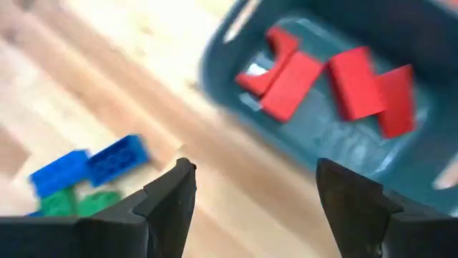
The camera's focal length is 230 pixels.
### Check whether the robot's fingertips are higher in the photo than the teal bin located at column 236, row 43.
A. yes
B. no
B

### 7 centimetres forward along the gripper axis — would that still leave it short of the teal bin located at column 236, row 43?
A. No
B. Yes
B

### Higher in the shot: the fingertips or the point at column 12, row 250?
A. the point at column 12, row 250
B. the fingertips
B

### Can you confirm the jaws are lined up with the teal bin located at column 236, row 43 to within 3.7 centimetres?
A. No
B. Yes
A

